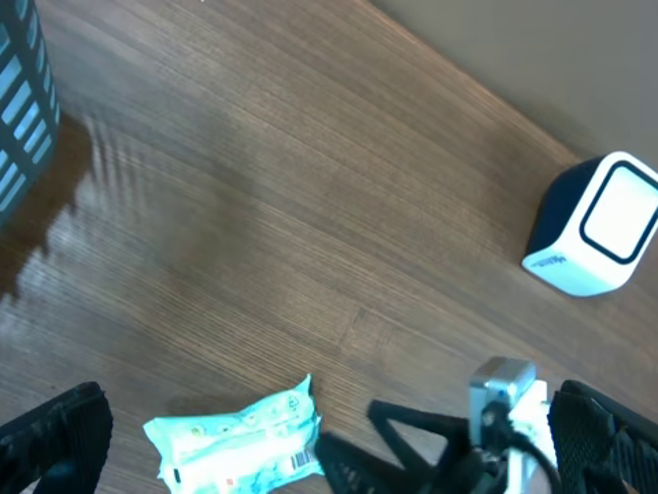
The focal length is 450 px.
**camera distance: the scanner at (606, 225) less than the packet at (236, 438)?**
No

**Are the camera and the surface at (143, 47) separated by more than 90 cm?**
No

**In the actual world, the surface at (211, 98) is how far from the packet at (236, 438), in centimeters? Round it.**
Roughly 28 cm

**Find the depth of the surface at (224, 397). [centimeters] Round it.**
Roughly 34 cm

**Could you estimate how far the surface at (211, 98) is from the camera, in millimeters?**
Roughly 385 mm

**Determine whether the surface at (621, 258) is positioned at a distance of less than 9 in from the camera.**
No

